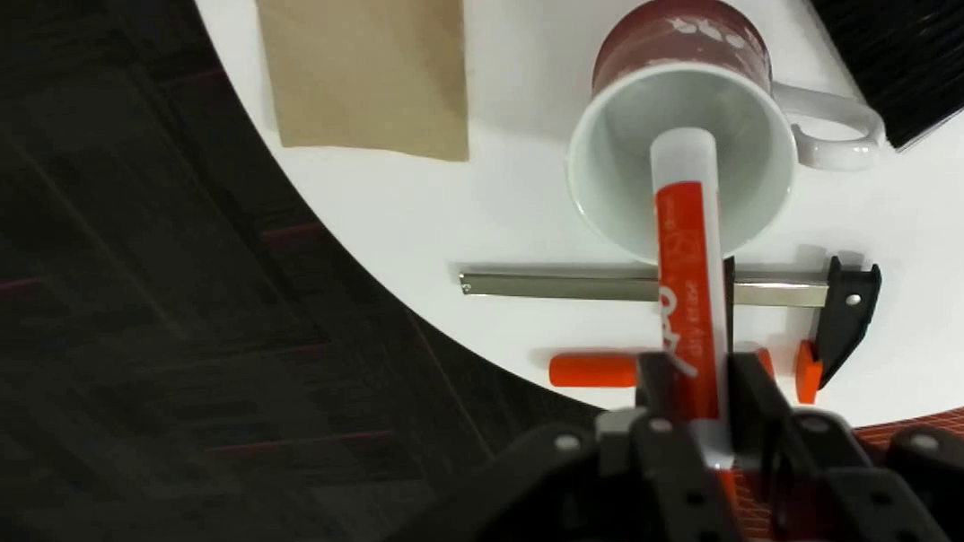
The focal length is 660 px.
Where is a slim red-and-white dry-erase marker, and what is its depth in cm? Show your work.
Location: (685, 169)
Endpoints: (660, 301), (724, 297)
Size in the image = √((724 − 660)² + (301 − 297)²) = 64 px
True size ≈ 1.6 cm
Depth = focal length × true size / size in the image = 660 × 1.6 / 64 = 16.5 cm
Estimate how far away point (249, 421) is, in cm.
175.3
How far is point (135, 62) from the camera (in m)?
1.12
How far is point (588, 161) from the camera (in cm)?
29.5
